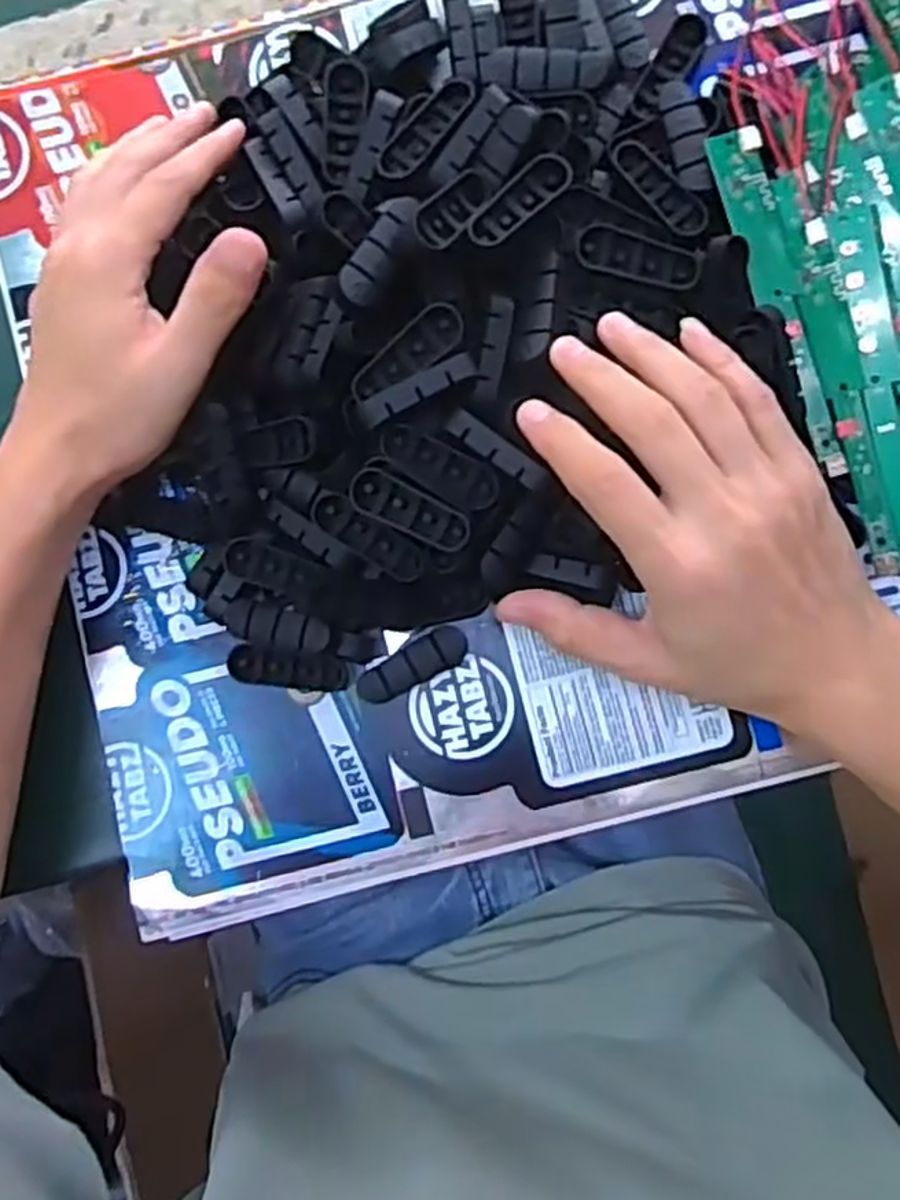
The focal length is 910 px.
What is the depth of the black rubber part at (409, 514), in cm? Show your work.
Endpoints: (353, 479), (465, 545)
Actual size ~ 4.9 cm
Apparent size = sqrt((465 - 353)**2 + (545 - 479)**2) = 130 px
Distance from the camera = focal length * actual size / apparent size = 910 * 4.9 / 130 = 34.3 cm
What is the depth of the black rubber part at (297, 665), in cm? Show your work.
Endpoints: (226, 662), (352, 678)
Actual size ~ 5.3 cm
Apparent size = sqrt((352 - 226)**2 + (678 - 662)**2) = 127 px
Distance from the camera = focal length * actual size / apparent size = 910 * 5.3 / 127 = 38.0 cm
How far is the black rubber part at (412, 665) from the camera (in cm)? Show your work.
Endpoints: (357, 693), (465, 636)
Actual size ~ 5.0 cm
Apparent size = sqrt((465 - 357)**2 + (693 - 636)**2) = 122 px
Distance from the camera = focal length * actual size / apparent size = 910 * 5.0 / 122 = 37.3 cm
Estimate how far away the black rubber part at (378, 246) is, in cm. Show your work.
Endpoints: (413, 198), (352, 305)
Actual size ~ 4.6 cm
Apparent size = sqrt((413 - 352)**2 + (305 - 198)**2) = 123 px
Distance from the camera = focal length * actual size / apparent size = 910 * 4.6 / 123 = 34.0 cm
